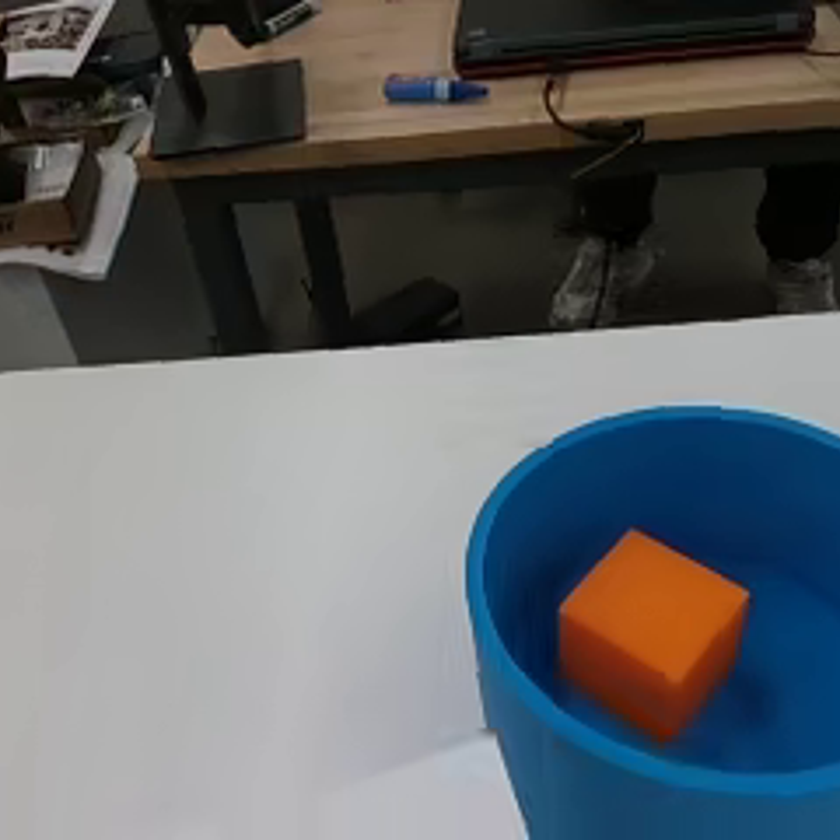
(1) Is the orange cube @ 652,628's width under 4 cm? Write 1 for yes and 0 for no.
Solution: 0
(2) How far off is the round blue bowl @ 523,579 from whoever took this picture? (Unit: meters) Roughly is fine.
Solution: 0.44 m.
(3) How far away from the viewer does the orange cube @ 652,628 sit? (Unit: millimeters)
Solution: 406 mm.
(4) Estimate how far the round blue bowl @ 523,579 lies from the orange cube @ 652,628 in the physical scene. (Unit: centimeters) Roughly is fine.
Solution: 5 cm.
